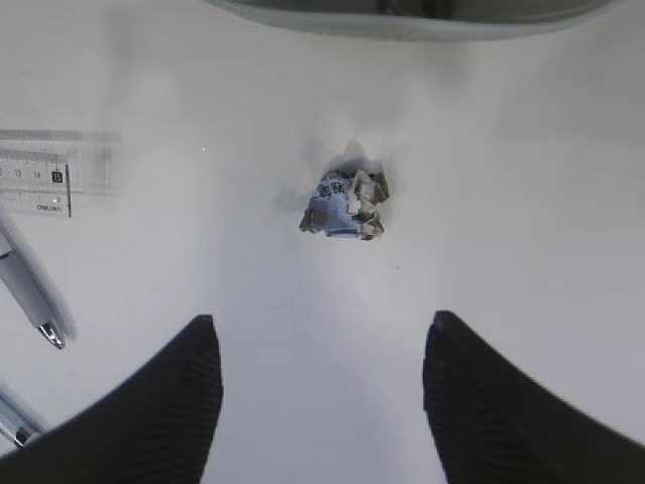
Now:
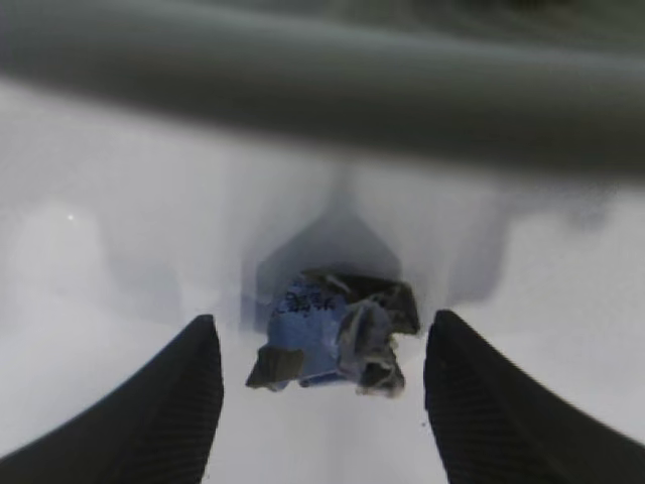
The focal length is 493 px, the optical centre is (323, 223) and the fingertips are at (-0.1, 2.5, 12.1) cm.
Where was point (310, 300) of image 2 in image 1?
[331, 188]
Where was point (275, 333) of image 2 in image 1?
[312, 206]
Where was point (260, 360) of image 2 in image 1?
[306, 215]
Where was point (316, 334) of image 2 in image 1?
[335, 208]
